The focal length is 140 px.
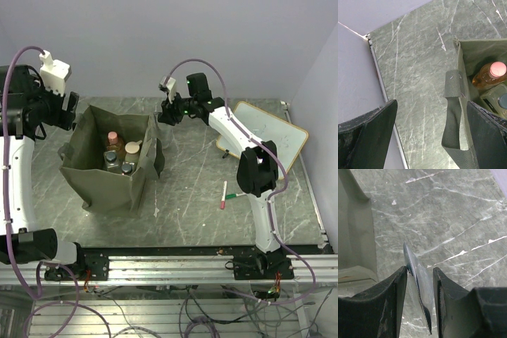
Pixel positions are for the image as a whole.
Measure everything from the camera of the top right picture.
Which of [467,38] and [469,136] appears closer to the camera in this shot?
[469,136]

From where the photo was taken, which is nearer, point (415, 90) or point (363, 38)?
point (415, 90)

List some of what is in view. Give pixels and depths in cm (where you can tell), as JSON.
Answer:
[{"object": "orange bottle", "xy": [489, 74], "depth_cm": 28.6}, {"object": "strap handle", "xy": [452, 116]}, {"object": "bag wall", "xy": [489, 49], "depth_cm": 25.3}]

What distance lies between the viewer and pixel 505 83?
343mm

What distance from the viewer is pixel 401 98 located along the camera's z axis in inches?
21.28

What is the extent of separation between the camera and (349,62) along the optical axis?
1.615 feet

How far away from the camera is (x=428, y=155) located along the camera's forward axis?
0.483m

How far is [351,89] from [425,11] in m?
0.407

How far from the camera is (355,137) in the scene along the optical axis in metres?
0.075

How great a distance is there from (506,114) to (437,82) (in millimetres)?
266

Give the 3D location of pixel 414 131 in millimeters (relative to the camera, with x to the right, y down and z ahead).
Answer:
(-27, 174, 508)

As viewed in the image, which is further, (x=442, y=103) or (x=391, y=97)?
(x=391, y=97)

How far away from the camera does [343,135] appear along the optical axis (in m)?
0.065

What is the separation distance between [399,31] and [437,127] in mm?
413

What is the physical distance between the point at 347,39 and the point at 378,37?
123 mm

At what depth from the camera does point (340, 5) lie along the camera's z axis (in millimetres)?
473

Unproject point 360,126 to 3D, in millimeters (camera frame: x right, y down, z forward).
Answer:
(-36, 24, 81)

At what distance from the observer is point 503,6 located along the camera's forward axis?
18.50 inches
